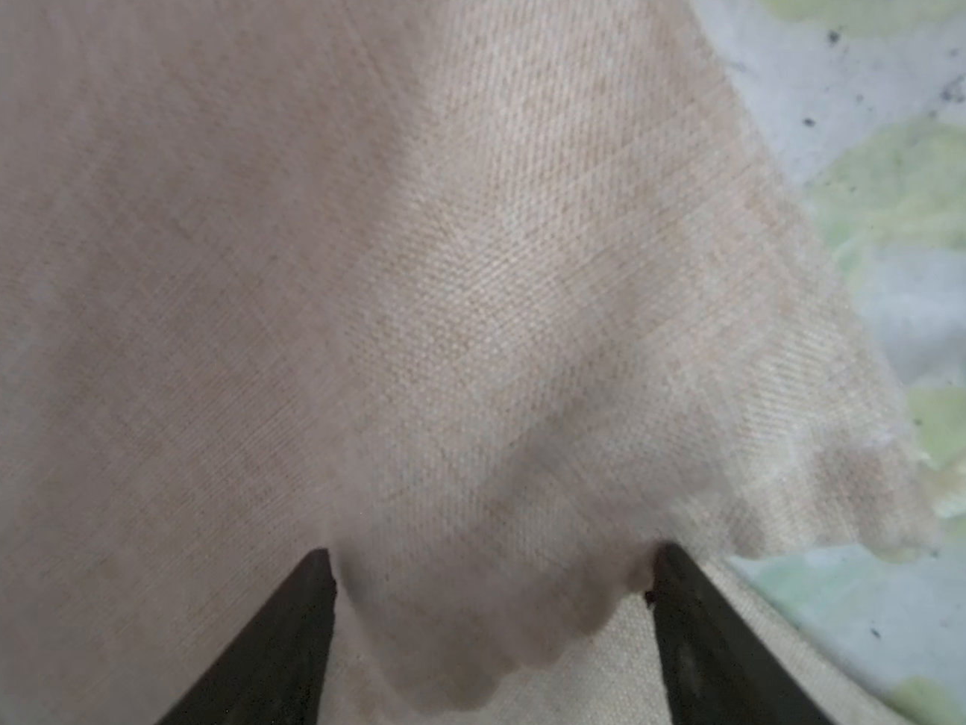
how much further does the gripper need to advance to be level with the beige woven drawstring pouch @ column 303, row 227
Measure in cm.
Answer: 3.1
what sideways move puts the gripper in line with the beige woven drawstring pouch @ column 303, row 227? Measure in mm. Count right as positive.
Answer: -38
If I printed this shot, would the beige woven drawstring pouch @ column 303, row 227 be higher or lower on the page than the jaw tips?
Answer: higher
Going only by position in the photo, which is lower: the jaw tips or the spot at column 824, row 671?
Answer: the spot at column 824, row 671
